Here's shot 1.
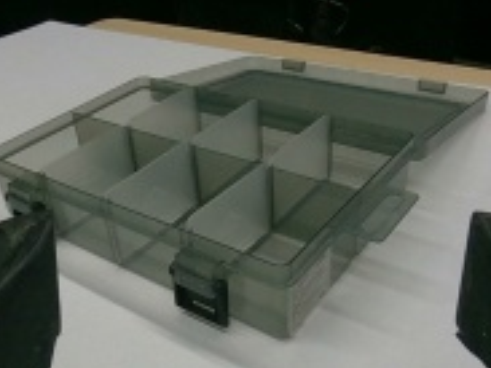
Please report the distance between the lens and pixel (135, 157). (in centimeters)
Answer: Approx. 34.4 centimeters
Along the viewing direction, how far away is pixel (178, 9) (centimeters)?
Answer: Approx. 193.8 centimeters
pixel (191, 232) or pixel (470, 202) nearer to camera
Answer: Pixel (191, 232)
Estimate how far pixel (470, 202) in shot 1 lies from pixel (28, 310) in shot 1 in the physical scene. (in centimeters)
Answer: Approx. 29.2 centimeters
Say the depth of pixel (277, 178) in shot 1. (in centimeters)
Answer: Approx. 28.7 centimeters
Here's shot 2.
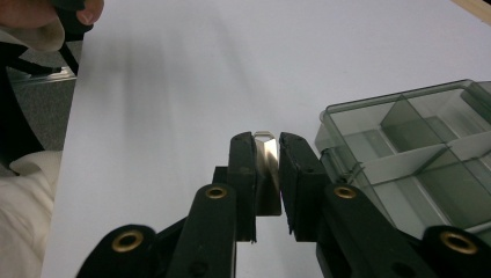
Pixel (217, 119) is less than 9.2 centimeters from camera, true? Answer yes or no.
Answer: No
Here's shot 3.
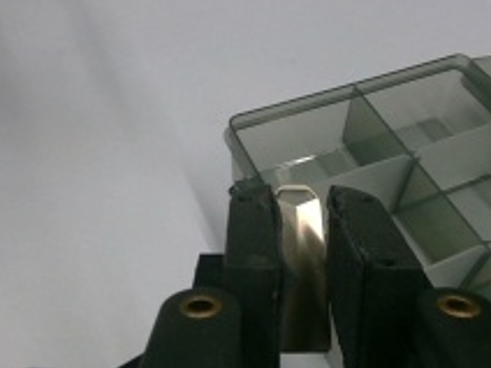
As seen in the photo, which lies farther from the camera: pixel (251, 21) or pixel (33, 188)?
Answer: Pixel (251, 21)
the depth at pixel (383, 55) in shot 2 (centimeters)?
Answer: Approx. 28.2 centimeters
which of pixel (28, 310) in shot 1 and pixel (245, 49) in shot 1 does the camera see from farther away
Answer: Pixel (245, 49) in shot 1
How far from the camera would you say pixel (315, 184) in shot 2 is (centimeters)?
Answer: Approx. 6.9 centimeters
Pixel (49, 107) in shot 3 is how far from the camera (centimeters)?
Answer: Approx. 28.3 centimeters
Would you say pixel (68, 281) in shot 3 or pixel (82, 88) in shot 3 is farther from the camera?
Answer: Pixel (82, 88) in shot 3
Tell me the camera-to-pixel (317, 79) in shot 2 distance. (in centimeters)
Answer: Approx. 25.7 centimeters
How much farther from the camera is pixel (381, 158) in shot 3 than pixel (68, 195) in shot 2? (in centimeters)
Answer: 5.4 centimeters
